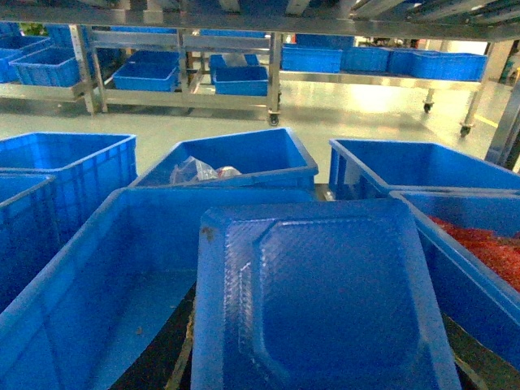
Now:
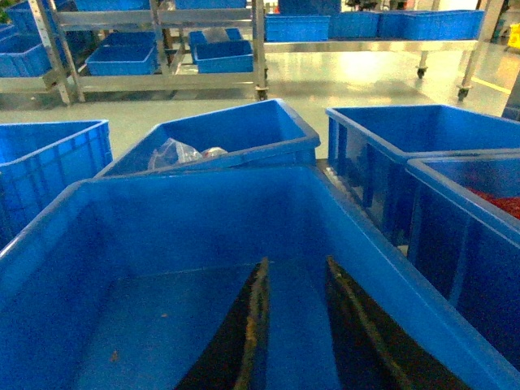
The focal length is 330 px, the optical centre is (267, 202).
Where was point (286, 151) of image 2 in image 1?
[289, 177]
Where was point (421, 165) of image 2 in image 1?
[399, 196]
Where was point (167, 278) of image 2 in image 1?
[182, 274]
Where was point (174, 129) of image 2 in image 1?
[193, 148]
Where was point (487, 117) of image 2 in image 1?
[470, 158]
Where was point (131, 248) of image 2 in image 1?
[155, 246]
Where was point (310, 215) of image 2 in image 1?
hidden
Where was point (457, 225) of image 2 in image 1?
[420, 247]
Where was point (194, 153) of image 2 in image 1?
[211, 170]
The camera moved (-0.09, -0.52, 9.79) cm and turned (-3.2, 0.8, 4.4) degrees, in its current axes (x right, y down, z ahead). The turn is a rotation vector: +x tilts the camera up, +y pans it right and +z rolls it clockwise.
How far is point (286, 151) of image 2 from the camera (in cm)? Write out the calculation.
Same point in image 1: (289, 177)
Lens distortion: small
Without the rotation = (289, 177) rotated by (3.2, -0.8, -4.4) degrees = (282, 157)
Shift in y = 157 − 151 = 6 px, too small to triangulate
Depth ≈ 47.7 cm
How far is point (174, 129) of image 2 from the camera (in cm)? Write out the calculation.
Same point in image 1: (193, 148)
Lens distortion: small
Without the rotation = (193, 148) rotated by (3.2, -0.8, -4.4) degrees = (183, 135)
Shift in x = 183 − 174 = 9 px, too small to triangulate
Depth ≈ 87.7 cm
